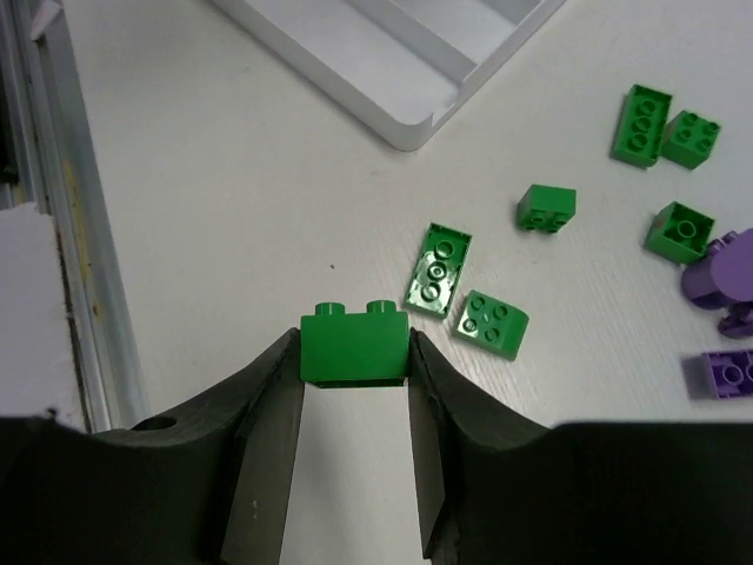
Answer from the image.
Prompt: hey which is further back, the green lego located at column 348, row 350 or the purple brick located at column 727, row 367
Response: That would be the purple brick.

